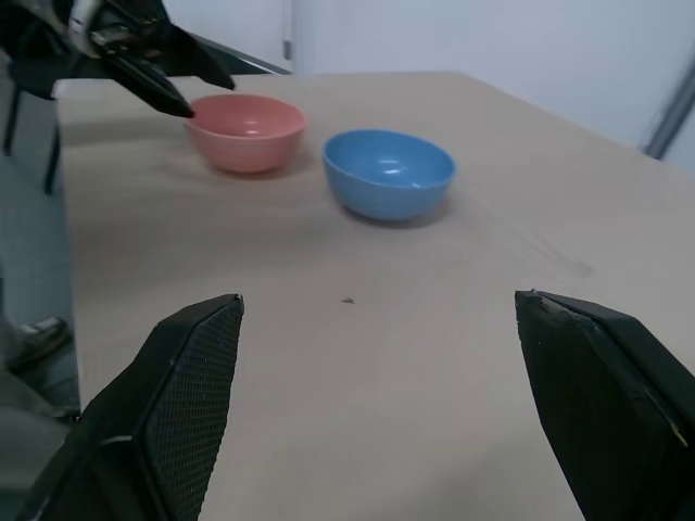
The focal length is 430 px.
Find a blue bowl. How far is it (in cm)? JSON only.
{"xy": [389, 172], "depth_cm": 45.0}
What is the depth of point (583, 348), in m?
0.072
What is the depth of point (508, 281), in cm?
35.4
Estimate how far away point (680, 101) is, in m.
0.711
